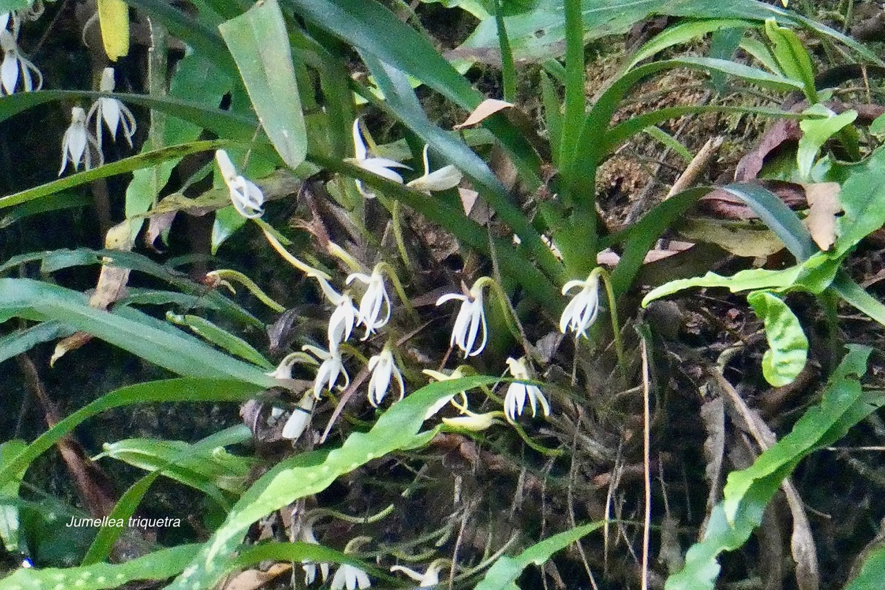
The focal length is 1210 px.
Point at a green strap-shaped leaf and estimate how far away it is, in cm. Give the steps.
Pixel: (315, 477)
Opposite edges: (166, 586), (487, 376)
Size in pixels = √((487 − 166)² + (586 − 376)²) = 384 px
Real size ≈ 13.4 cm
Depth = focal length × real size ÷ size in pixels = 1210 × 13.4 ÷ 384 = 42.2 cm
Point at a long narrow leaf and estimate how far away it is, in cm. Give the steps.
Pixel: (776, 218)
Opposite edges: (735, 182), (813, 253)
Size in pixels = √((813 − 735)² + (253 − 182)²) = 105 px
Real size ≈ 3.6 cm
Depth = focal length × real size ÷ size in pixels = 1210 × 3.6 ÷ 105 = 41.5 cm
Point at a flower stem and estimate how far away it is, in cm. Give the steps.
Pixel: (613, 316)
Opposite edges: (603, 268), (624, 369)
Size in pixels = √((624 − 603)² + (369 − 268)²) = 103 px
Real size ≈ 3.9 cm
Depth = focal length × real size ÷ size in pixels = 1210 × 3.9 ÷ 103 = 45.8 cm
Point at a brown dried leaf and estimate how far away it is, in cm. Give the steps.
Pixel: (103, 287)
Opposite edges: (51, 365), (127, 221)
Size in pixels = √((127 − 51)² + (365 − 221)²) = 163 px
Real size ≈ 7.0 cm
Depth = focal length × real size ÷ size in pixels = 1210 × 7.0 ÷ 163 = 52.0 cm
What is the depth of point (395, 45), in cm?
46.0
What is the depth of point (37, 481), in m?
0.643
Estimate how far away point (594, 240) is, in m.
0.466
